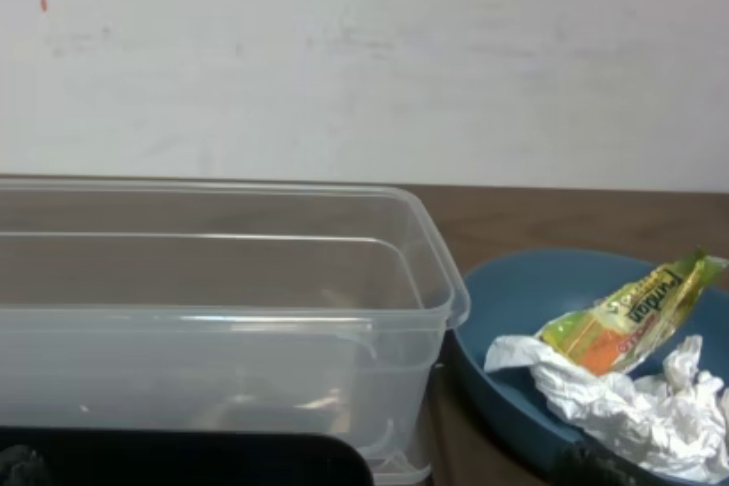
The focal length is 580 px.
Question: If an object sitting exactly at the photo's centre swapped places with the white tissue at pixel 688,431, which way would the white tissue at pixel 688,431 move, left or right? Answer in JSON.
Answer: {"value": "left"}

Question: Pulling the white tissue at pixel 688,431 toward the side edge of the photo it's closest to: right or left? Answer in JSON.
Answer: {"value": "right"}

